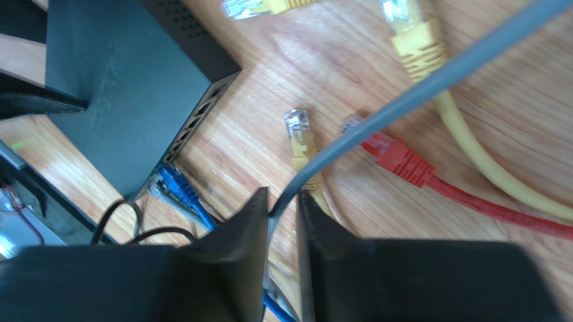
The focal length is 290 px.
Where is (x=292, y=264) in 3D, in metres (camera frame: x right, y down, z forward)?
(0.007, 0.078, 0.215)

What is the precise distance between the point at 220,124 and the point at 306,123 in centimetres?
5.9

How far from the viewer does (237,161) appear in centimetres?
18.6

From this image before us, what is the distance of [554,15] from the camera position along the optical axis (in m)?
0.09

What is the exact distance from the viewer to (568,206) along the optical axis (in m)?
0.11

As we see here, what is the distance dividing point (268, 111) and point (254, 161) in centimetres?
3.8

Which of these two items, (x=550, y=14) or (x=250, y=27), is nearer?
(x=550, y=14)

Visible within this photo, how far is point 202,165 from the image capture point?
0.21 metres

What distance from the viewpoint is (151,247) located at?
34 mm

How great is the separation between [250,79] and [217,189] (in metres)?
0.10

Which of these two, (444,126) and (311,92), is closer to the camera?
(444,126)

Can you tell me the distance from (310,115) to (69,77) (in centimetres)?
15.9

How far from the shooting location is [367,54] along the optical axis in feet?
0.38

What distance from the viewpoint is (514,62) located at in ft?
0.31

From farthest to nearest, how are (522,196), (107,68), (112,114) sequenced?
(112,114)
(107,68)
(522,196)

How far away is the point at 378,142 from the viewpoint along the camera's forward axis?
12.1cm

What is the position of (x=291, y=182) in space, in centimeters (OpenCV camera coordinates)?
(0.4, 1.1, 13.9)
